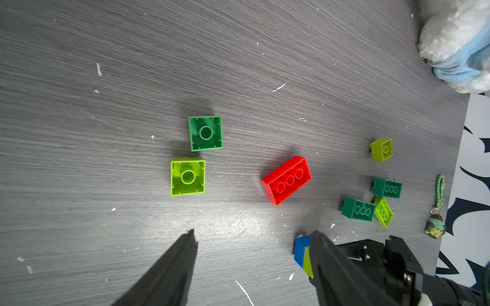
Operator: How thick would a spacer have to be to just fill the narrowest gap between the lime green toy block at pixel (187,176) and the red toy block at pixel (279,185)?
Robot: 7 cm
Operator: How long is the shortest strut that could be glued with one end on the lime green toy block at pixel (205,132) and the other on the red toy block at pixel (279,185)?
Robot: 7 cm
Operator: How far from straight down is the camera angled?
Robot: 25°
